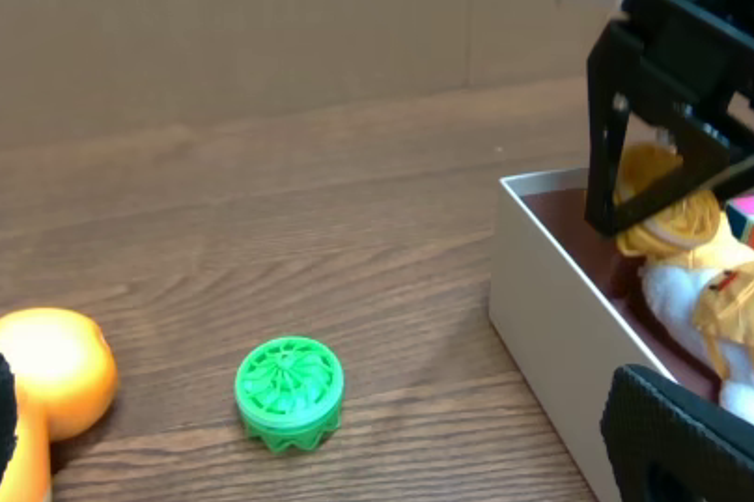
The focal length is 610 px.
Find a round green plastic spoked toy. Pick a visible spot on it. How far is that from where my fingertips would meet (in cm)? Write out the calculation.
Where the fingertips would meet: pixel (306, 384), depth ~ 9.5 cm
Round green plastic spoked toy: pixel (288, 374), depth ~ 28.7 cm
Forward = object depth - fingertip depth = 28.7 - 9.5 = 19.2 cm
Right of the fingertips ~ -1.1 cm
Down from the fingertips ~ 6.3 cm
Total distance = sqrt(forward**2 + right**2 + down**2) = sqrt(19.2**2 + (-1.1)**2 + 6.3**2) = 20.2 cm
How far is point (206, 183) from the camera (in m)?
0.504
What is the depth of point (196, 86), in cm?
59.4
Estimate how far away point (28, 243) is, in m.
0.449
